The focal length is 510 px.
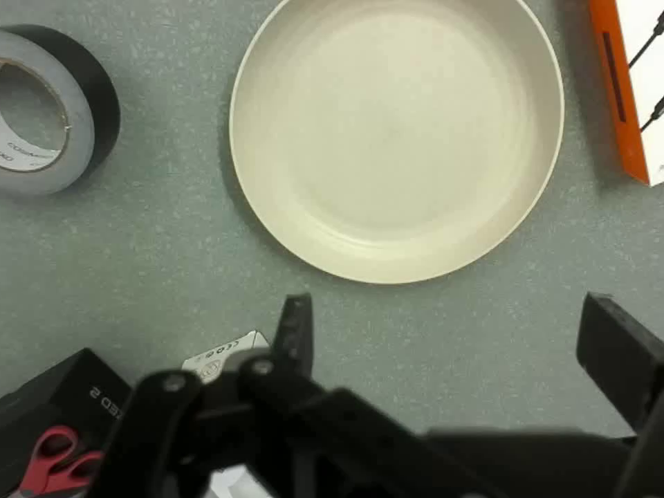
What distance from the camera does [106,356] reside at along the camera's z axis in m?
0.518

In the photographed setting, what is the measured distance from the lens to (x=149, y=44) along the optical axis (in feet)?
1.274

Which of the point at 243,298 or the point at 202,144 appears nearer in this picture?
the point at 202,144

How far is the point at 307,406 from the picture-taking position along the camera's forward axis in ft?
0.310

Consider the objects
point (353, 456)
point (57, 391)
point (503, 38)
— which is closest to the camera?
point (353, 456)

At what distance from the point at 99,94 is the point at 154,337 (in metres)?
0.240

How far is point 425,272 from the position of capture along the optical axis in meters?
0.441

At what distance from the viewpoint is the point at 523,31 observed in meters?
0.355

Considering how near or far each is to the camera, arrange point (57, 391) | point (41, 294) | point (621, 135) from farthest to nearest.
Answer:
point (41, 294) → point (57, 391) → point (621, 135)

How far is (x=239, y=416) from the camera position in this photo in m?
0.112

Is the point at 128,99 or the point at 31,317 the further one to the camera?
the point at 31,317

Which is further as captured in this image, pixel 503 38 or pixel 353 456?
pixel 503 38

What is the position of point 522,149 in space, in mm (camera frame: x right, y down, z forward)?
(151, -79, 398)

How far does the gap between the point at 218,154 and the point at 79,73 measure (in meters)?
0.113

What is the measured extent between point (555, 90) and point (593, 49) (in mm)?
53

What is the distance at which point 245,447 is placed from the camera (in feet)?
0.380

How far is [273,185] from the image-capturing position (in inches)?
16.51

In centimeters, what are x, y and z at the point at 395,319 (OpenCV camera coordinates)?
(6.2, 7.0, 49.5)

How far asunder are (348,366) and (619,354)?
1.319 ft

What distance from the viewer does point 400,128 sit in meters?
0.407

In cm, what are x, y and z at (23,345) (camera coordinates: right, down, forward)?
(-30.6, 9.6, 51.3)

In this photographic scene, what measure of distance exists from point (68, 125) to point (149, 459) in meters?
0.341

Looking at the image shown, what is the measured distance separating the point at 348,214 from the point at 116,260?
0.217m
